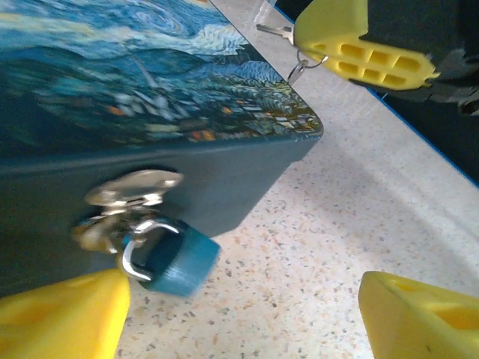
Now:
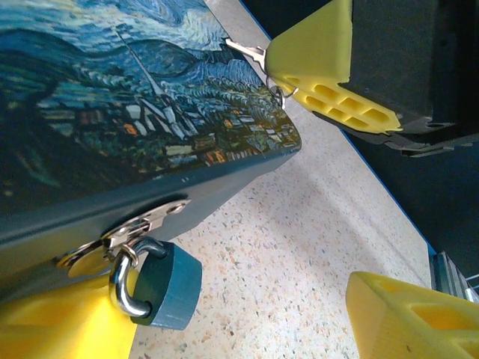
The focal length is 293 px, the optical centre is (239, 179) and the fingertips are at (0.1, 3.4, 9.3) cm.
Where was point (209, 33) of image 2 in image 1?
[225, 41]
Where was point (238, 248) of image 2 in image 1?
[282, 231]
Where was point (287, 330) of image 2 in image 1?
[337, 310]
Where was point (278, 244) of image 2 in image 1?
[326, 229]
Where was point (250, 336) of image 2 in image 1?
[294, 310]
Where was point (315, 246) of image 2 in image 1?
[371, 233]
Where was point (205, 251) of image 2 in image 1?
[247, 232]
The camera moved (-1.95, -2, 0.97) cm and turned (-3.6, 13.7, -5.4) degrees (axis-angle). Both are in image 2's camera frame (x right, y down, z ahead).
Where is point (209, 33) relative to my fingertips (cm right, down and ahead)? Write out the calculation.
Match in image 1: (225, 41)
Lens distortion: small
Without the rotation = (225, 41) rotated by (3.6, -13.7, 5.4) degrees = (166, 8)
Shift in x = 166 - 209 = -43 px
Pixels from centre = 166 - 239 = -73 px
Depth = (focal length * move right - pixels from centre * move ahead) / shift = (293 * (-1.95) - (-73) * 0.97) / (-43) = (-571.35 - (-70.81)) / (-43) = -500.54 / (-43) = 11.6 cm
Right of the camera = (x - centre x) * depth / focal length = (209 - 239) * 11.6 / 293 = -1.2 cm
Down from the camera = (y - centre y) * depth / focal length = (33 - 179) * 11.6 / 293 = -5.8 cm
From the fingertips = (right, down, depth) - fingertips = (-1.2, -5.8, 11.6) - (0.1, 3.4, 9.3) = (-1.3, -9.2, 2.3) cm
Between the fingers? no
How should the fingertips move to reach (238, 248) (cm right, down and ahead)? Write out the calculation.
Match in image 1: (282, 231)
Lens distortion: small
Without the rotation = (282, 231) rotated by (3.6, -13.7, 5.4) degrees = (207, 212)
Shift in y = 212 - 248 = -36 px
Pixels from centre = 212 - 179 = 33 px
Depth = (focal length * move down - pixels from centre * move ahead) / shift = (293 * (-2) - 33 * 0.97) / (-36) = (-586 - 32.01) / (-36) = -618.01 / (-36) = 17.2 cm
Right of the camera = (x - centre x) * depth / focal length = (238 - 239) * 17.2 / 293 = -0.1 cm
Down from the camera = (y - centre y) * depth / focal length = (248 - 179) * 17.2 / 293 = 4.1 cm
From the fingertips = (right, down, depth) - fingertips = (-0.1, 4.1, 17.2) - (0.1, 3.4, 9.3) = (-0.2, 0.7, 7.9) cm
Between the fingers? no
